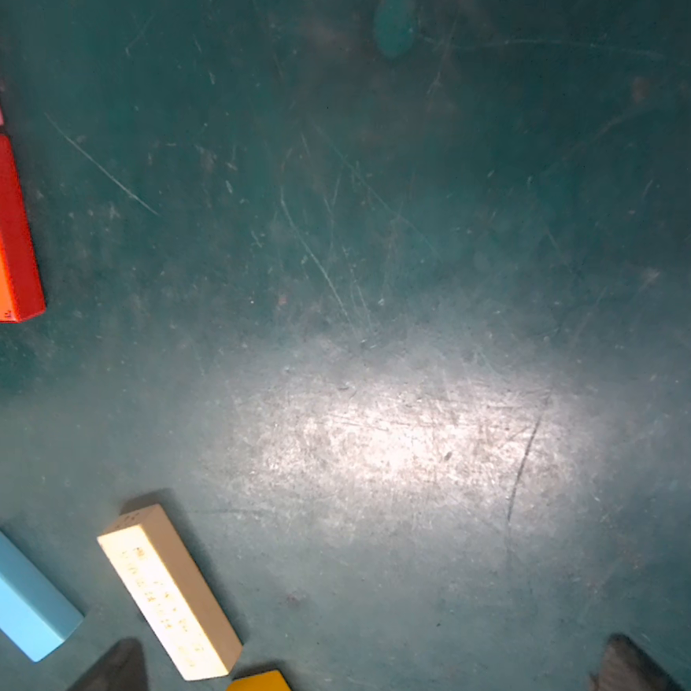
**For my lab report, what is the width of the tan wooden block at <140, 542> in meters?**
I'd put it at 0.029 meters.

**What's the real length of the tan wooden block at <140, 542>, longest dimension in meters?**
Looks like 0.079 meters.

